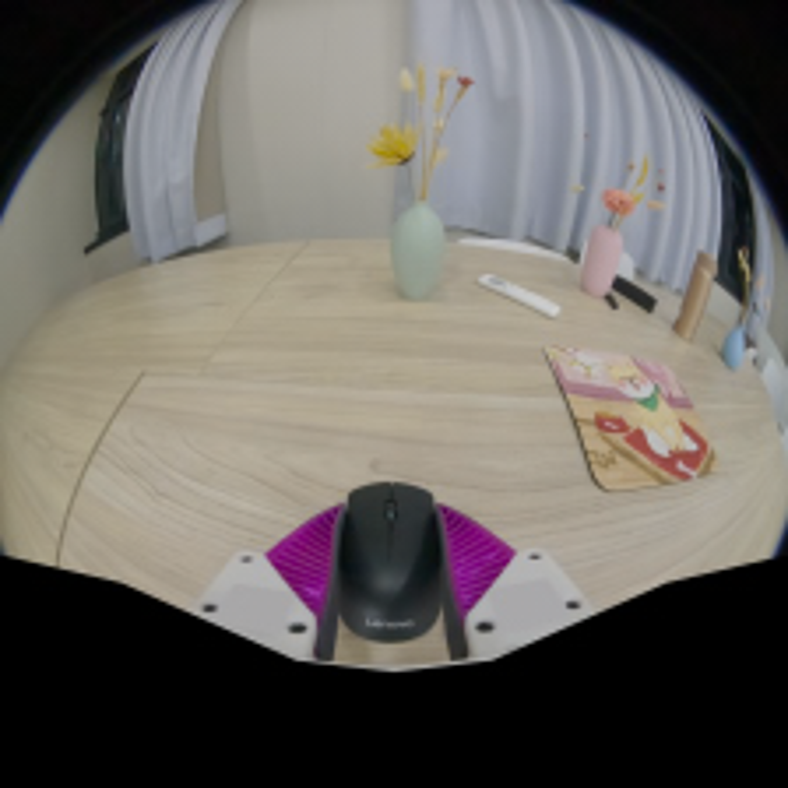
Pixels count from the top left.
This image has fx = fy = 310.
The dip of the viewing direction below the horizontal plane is 44 deg.
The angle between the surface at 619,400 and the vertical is 90 deg.
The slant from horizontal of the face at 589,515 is 0 deg.
